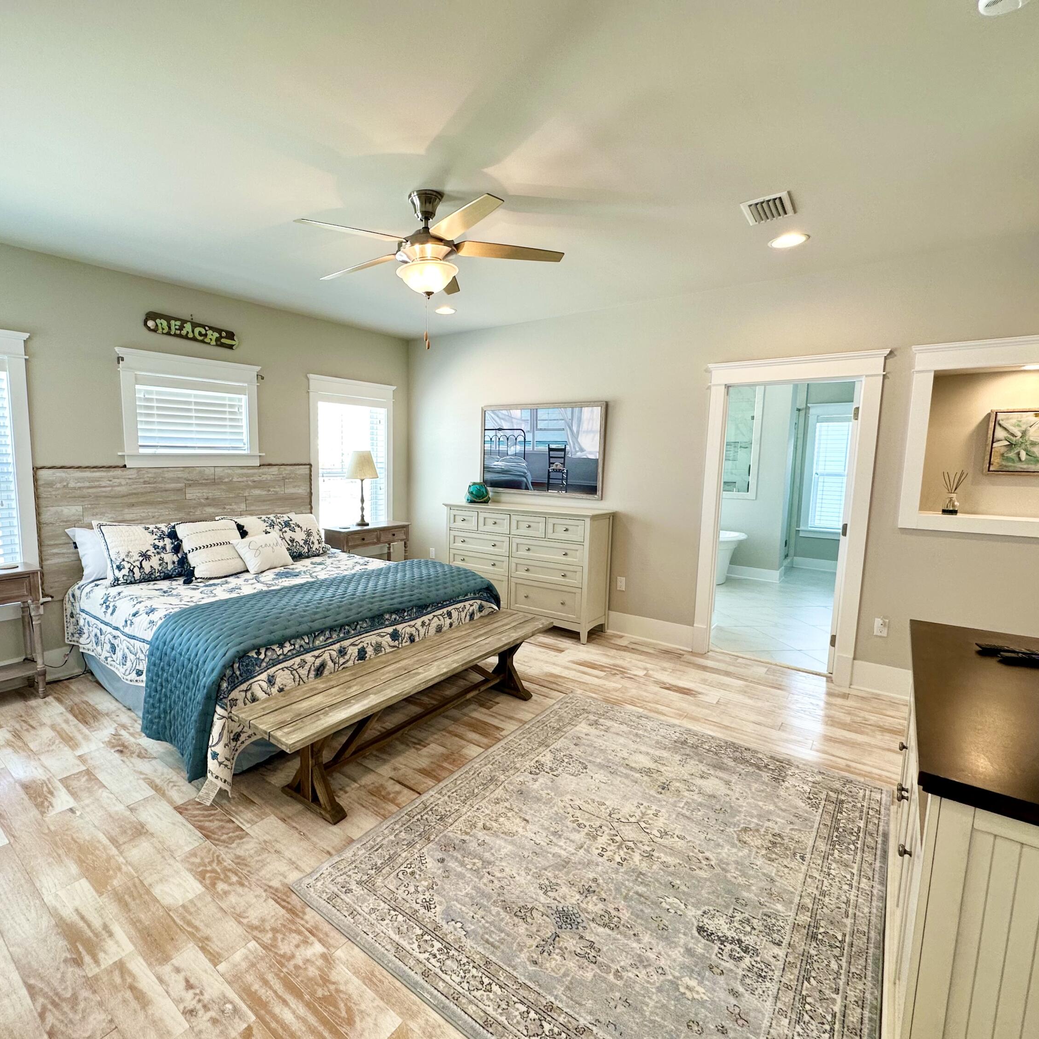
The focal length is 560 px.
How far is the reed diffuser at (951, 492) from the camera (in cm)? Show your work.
Edges: (955, 472), (954, 515)
Physical size ≈ 25.9 cm
Size in the image = √((955 - 954)² + (515 - 472)²) = 43 px
Depth = focal length × physical size / size in the image = 560 × 25.9 / 43 = 337.3 cm
